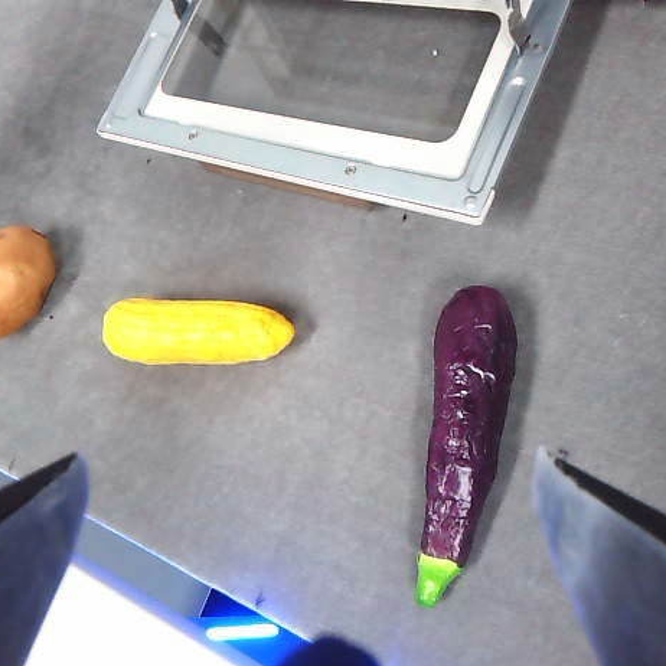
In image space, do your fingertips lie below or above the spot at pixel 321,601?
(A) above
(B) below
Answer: A
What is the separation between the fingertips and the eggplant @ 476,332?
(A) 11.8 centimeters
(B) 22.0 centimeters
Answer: B
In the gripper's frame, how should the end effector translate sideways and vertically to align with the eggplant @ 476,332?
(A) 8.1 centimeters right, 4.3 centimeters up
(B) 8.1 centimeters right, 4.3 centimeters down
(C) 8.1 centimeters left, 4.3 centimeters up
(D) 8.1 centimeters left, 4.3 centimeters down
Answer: B
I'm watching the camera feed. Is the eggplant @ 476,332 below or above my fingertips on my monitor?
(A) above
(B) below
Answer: A
